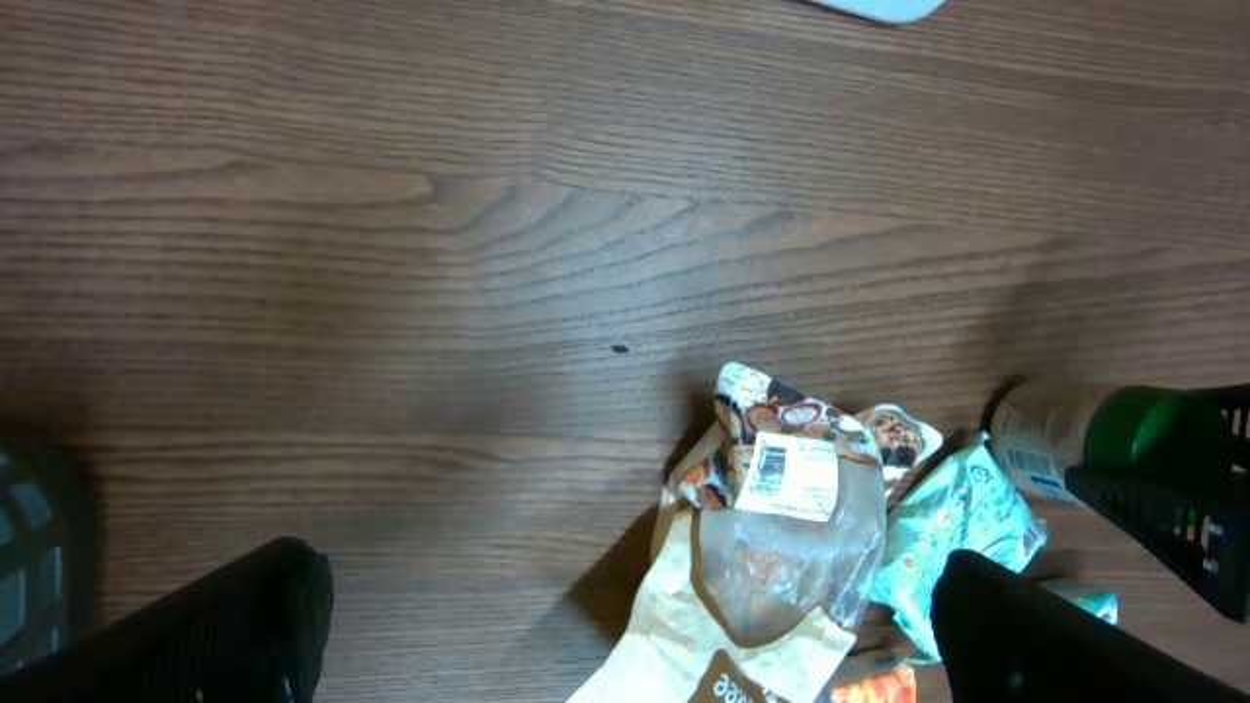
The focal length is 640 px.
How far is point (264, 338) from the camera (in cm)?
28.7
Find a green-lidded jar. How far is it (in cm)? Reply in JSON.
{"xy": [1143, 430], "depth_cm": 29.7}
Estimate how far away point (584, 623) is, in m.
0.326
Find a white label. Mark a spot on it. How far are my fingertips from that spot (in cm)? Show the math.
Where the fingertips would meet: pixel (621, 578), depth ~ 9.5 cm
White label: pixel (791, 477), depth ~ 28.9 cm
Ahead = object depth - fingertip depth = 28.9 - 9.5 = 19.4 cm
Right of the fingertips ~ 7.6 cm
Down from the fingertips ~ 2.3 cm
Straight-line distance = sqrt(ahead**2 + right**2 + down**2) = sqrt(19.4**2 + 7.6**2 + 2.3**2) = 21.0 cm
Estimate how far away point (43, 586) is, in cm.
23.2
